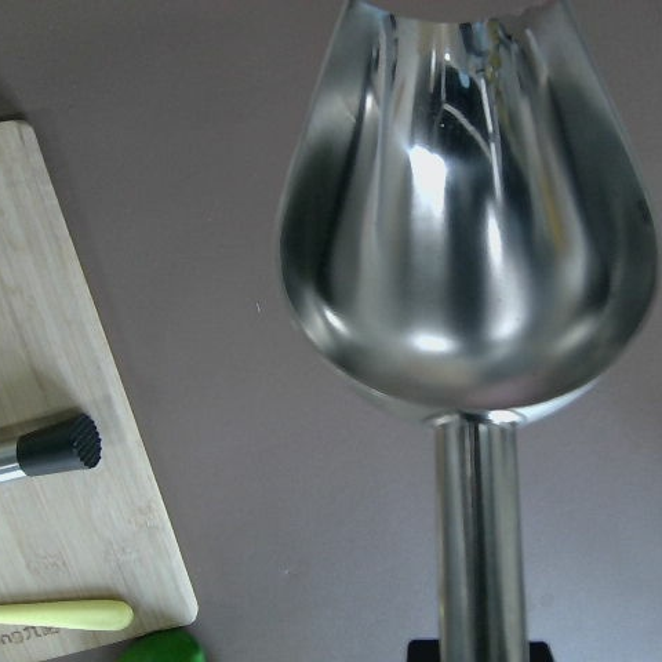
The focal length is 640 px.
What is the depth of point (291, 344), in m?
0.405
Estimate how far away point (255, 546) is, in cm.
43.9
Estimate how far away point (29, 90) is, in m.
0.345
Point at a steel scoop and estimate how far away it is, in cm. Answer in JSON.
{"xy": [469, 237], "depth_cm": 13.3}
